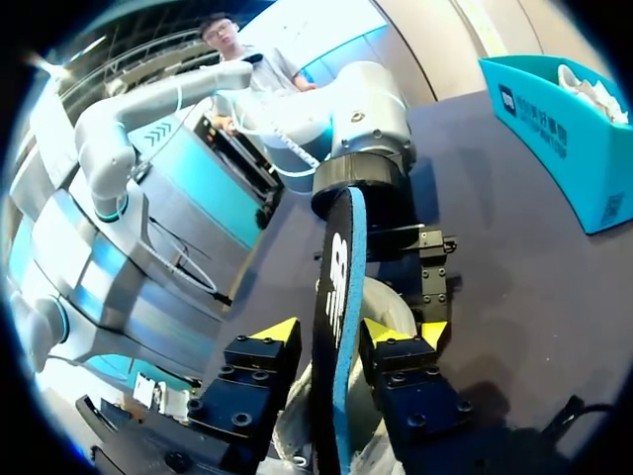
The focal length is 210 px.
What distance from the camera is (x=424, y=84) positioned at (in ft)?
3.756

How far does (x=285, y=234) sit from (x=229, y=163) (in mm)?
2409

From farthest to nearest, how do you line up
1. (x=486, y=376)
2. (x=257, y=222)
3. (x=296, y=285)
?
(x=257, y=222)
(x=296, y=285)
(x=486, y=376)

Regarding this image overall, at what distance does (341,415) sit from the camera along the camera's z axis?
0.065 m

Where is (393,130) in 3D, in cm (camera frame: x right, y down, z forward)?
(6.1, -11.1, 17.6)

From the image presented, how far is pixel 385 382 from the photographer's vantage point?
0.065 m

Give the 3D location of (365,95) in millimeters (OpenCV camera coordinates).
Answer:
(40, -171, 194)

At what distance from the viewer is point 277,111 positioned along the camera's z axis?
0.766 feet

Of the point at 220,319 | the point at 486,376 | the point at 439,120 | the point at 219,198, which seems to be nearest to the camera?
the point at 486,376

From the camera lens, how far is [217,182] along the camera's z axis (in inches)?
85.44

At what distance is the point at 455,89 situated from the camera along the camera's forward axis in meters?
1.109

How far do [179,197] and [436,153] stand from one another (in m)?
2.384

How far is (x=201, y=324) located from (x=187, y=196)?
6.173ft

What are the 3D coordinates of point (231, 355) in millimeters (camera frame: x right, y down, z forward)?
(-42, 48, 72)

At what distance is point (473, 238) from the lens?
0.672 ft

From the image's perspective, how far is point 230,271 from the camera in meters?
2.215

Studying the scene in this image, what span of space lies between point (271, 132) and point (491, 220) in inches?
11.80

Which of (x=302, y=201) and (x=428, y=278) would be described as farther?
(x=302, y=201)

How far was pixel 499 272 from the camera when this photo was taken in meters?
0.163

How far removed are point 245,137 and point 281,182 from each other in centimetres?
82.7

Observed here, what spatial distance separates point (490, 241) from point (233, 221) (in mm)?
2546

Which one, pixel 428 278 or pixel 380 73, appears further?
pixel 380 73

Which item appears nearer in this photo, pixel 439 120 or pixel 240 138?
pixel 439 120
